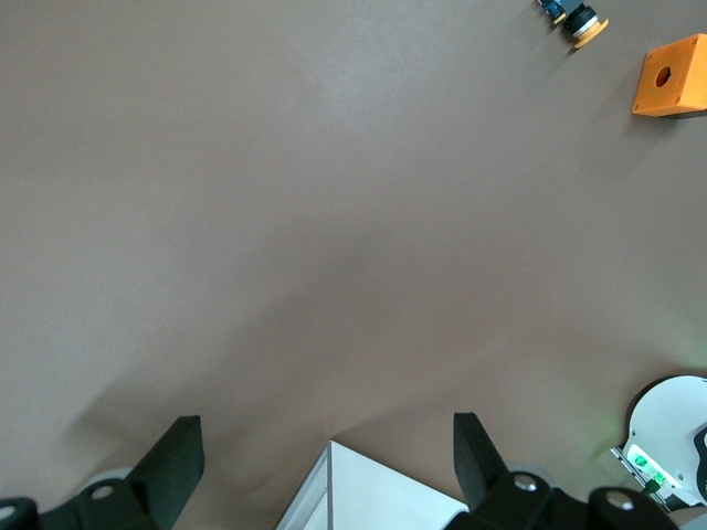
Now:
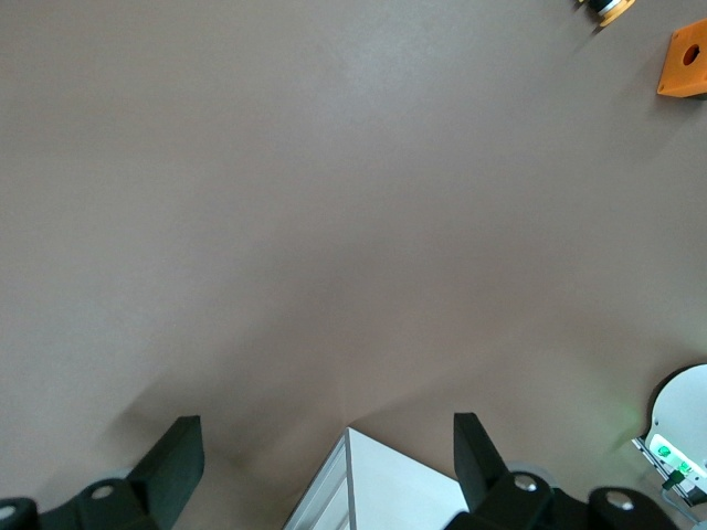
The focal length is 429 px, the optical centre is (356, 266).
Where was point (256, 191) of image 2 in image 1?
[236, 211]
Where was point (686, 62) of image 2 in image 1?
[659, 83]
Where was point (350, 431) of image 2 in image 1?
[333, 444]
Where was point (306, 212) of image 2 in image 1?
[286, 231]
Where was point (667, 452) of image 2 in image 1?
[644, 461]
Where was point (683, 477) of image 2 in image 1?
[658, 486]
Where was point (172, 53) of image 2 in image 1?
[150, 76]
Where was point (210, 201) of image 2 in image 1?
[190, 221]
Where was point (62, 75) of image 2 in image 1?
[40, 99]
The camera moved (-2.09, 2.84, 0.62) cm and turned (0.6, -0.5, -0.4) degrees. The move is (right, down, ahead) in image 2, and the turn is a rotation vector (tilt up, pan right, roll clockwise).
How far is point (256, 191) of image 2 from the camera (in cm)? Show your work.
Match in image 1: (236, 211)
Lens distortion: small
Without the rotation = (236, 211) rotated by (-0.6, 0.5, 0.4) degrees = (241, 215)
Shift in y = 215 - 191 = 24 px
Pixels from centre = 215 - 266 = -51 px
Depth = (focal length * move down - pixels from centre * move ahead) / shift = (429 * 2.84 - (-51) * 0.62) / 24 = (1218.36 - (-31.62)) / 24 = 1249.98 / 24 = 52.1 cm
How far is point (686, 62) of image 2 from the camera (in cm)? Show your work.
Match in image 1: (659, 83)
Lens distortion: small
Without the rotation = (659, 83) rotated by (-0.6, 0.5, 0.4) degrees = (665, 89)
Shift in y = 89 - 62 = 27 px
Pixels from centre = 89 - 266 = -177 px
Depth = (focal length * move down - pixels from centre * move ahead) / shift = (429 * 2.84 - (-177) * 0.62) / 27 = (1218.36 - (-109.74)) / 27 = 1328.1 / 27 = 49.2 cm
